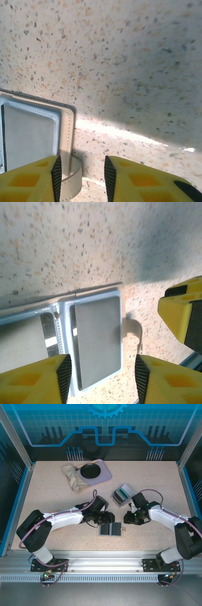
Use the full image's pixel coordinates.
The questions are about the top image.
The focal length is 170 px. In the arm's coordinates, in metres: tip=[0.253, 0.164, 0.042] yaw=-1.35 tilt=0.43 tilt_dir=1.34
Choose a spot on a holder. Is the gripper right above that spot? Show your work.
Holder: pixel (29, 135)
Going straight down, the gripper lands at: (100, 137)
Error right in the picture ~ -0.060 m
Error up in the picture ~ -0.007 m
Picture right, in the arm's axes = (cos(yaw), sin(yaw)) = (cos(-1.35), sin(-1.35)) = (0.219, -0.976)
Picture up, in the arm's axes = (-sin(yaw), cos(yaw)) = (0.976, 0.219)
Move = error right * picture right + error up * picture up = -0.060 * (0.219, -0.976) + (-0.007) * (0.976, 0.219) = (-0.020, 0.057) m
New position = tip + move = (0.253, 0.164) + (-0.020, 0.057) = (0.233, 0.221) m
Length of the move = sqrt((-0.020)**2 + 0.057**2) = 0.060 m
Lined up (within 0.02 m)? 0.060 >= 0.02, so no
